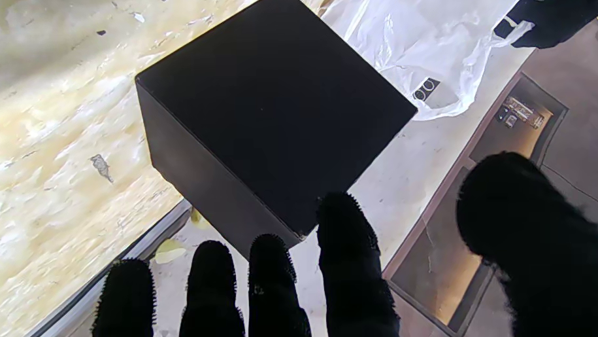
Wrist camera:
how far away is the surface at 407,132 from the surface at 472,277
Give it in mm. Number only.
302
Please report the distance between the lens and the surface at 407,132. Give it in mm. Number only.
729
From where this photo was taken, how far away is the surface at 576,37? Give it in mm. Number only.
969
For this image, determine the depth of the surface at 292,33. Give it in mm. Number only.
265
